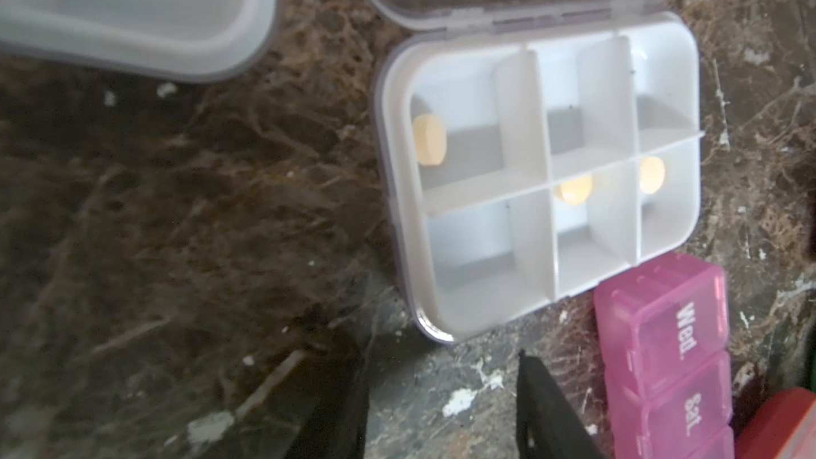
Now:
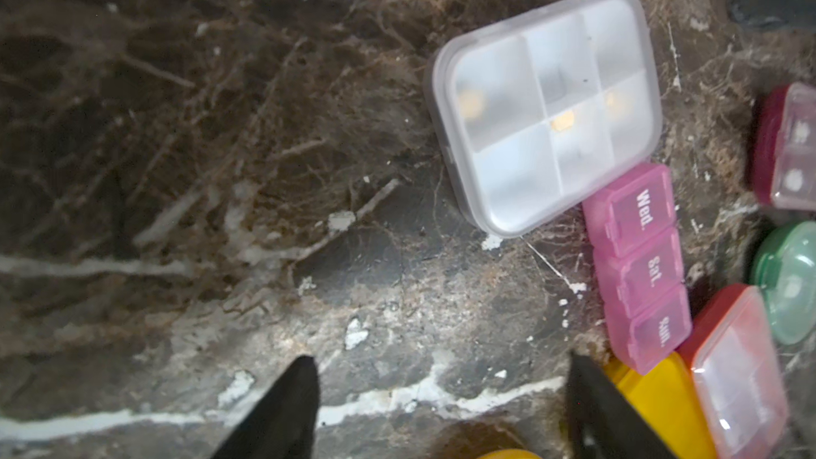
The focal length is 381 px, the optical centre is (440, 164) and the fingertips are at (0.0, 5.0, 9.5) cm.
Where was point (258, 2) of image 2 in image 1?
[19, 123]
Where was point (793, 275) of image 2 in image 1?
out of view
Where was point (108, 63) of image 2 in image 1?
out of view
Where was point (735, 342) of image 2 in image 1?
out of view
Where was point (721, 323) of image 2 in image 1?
[781, 455]
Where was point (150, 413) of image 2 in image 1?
out of view
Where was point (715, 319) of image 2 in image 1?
[771, 447]
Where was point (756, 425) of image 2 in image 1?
out of view
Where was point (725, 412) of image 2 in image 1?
out of view
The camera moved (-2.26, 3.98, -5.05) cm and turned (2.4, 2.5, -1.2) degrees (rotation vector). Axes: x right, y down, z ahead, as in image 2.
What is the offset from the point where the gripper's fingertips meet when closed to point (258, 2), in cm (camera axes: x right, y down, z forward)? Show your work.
In image 1: (19, 123)
Lens distortion: small
Without the rotation = (19, 123) rotated by (-2.4, -2.5, 1.2) degrees = (-17, 128)
Shift in x = -17 − 258 = -275 px
Pixels from centre = -17 − 440 = -457 px
Depth = (focal length × move right − pixels from centre × move ahead) ÷ shift = (381 × (-2.26) − (-457) × (-5.05)) ÷ (-275) = (-861.06 − 2307.85) ÷ (-275) = -3168.91 ÷ (-275) = 11.5 cm
Right of the camera ≈ -5.5 cm
Down from the camera ≈ -4.6 cm
Offset = (right, down, depth) − fingertips = (-5.5, -4.6, 11.5) − (0.0, 5.0, 9.5) = (-5.5, -9.6, 2.0) cm
Between the fingers? no
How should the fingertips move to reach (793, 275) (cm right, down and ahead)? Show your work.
In image 1: out of view, so can't triangulate
Depth ≈ 23.5 cm
Right of the camera ≈ 21.8 cm
Down from the camera ≈ 6.4 cm
Offset = (right, down, depth) − fingertips = (21.8, 6.4, 23.5) − (0.0, 5.0, 9.5) = (21.8, 1.4, 14.0) cm
Between the fingers? no
